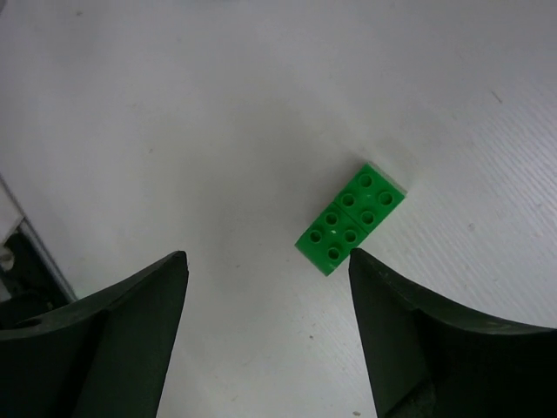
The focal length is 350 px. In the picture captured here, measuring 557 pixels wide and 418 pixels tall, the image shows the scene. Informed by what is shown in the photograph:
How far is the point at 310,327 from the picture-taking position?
28.1 cm

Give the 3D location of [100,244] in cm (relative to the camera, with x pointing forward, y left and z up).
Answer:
(35.7, 18.8, -3.4)

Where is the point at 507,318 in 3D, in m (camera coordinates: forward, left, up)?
(0.225, -0.151, -0.071)

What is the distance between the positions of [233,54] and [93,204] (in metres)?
0.211

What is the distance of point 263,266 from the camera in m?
0.289

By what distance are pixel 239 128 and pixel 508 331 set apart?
246mm

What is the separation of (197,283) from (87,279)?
14.7 centimetres

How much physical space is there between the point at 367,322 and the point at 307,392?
0.201 metres

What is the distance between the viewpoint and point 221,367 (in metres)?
0.321

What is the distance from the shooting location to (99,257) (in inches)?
14.20

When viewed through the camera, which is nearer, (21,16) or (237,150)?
(237,150)

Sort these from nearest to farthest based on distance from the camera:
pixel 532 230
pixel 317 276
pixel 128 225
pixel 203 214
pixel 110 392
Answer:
pixel 110 392
pixel 532 230
pixel 317 276
pixel 203 214
pixel 128 225

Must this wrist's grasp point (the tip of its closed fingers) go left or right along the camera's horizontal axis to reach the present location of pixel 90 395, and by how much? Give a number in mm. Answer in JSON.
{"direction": "left", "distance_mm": 37}

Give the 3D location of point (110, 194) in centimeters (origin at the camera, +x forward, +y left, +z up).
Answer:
(34.2, 16.9, 1.7)

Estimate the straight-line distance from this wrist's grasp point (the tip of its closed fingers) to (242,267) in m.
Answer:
0.153

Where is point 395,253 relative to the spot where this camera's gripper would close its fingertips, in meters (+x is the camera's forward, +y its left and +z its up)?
(0.097, -0.088, -0.011)

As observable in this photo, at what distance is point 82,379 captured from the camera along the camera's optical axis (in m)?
0.073

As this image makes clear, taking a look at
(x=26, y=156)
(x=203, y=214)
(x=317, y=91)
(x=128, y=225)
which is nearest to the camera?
(x=317, y=91)

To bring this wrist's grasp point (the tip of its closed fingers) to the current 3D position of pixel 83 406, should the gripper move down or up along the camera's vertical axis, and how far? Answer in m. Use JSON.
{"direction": "down", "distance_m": 0.023}

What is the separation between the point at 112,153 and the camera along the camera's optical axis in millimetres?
333

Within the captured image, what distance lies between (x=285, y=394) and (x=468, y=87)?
0.278 metres

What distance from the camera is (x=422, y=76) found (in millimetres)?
224

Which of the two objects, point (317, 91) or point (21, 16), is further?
point (21, 16)

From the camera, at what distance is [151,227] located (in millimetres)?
328

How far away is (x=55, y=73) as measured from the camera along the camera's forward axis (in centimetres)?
34.7

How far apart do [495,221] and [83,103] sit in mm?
373
